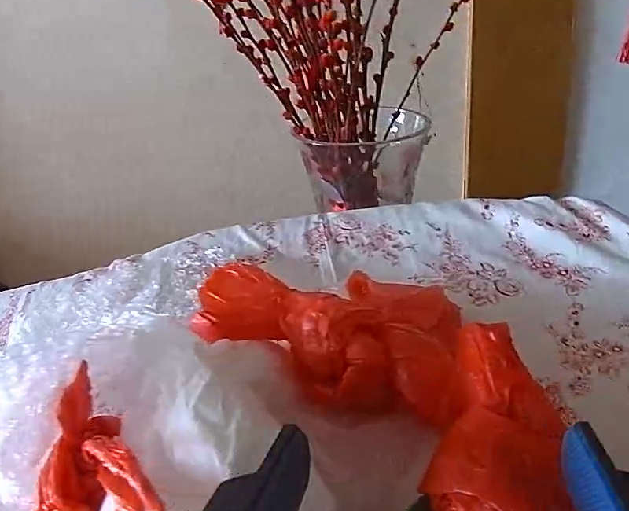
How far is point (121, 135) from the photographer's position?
0.742 meters

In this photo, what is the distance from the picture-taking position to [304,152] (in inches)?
17.79

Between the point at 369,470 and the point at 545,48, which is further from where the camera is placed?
the point at 545,48

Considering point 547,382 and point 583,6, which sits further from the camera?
point 583,6

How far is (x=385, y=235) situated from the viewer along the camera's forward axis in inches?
12.32

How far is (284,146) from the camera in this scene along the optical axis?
0.749 metres

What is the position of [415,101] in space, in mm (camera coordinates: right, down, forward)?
(144, -237, 701)

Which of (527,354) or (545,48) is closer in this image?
(527,354)

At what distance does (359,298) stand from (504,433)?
111 millimetres

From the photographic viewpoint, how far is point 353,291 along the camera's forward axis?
0.232 metres

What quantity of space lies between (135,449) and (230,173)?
0.657 m

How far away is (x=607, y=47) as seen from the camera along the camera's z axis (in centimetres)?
61.8

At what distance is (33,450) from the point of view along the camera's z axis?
0.150 m

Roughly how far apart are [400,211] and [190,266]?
5.69 inches

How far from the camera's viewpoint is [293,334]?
197mm

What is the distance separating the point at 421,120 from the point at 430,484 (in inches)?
15.59

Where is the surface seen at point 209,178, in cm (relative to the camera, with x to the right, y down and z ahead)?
(-17.6, -12.8, 77.9)
